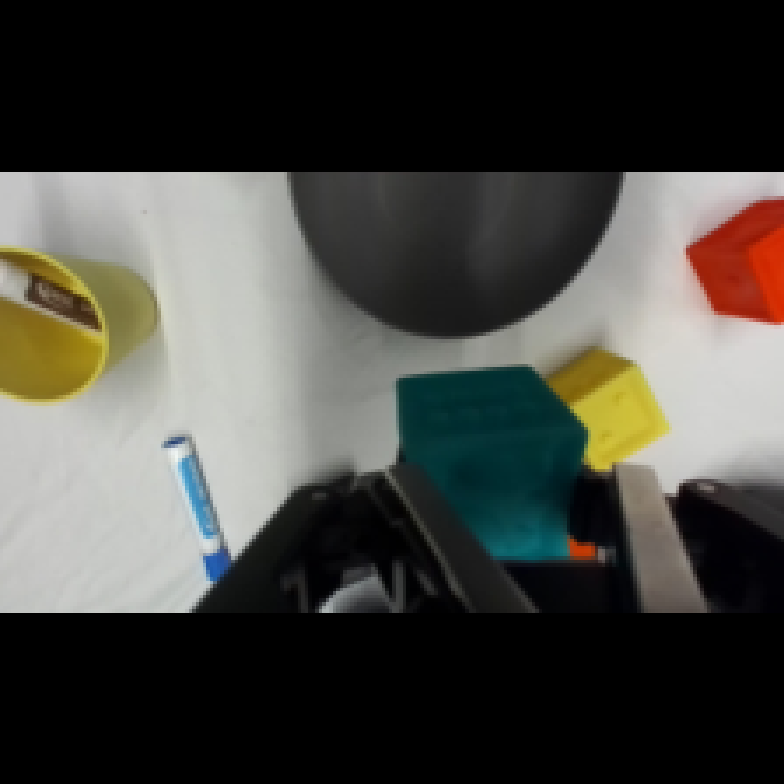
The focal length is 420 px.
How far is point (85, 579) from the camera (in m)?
0.35
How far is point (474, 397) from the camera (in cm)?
14.9
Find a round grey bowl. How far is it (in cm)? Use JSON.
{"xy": [456, 246], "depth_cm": 28.5}
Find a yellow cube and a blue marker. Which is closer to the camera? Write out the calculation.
Yellow cube: at (610, 407), depth: about 28.0 cm
Blue marker: at (197, 505), depth: about 32.5 cm
Comparison: 28.0 < 32.5
Closer to the camera: yellow cube
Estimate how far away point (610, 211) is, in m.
0.23
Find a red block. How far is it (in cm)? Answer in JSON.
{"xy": [743, 260], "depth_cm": 25.9}
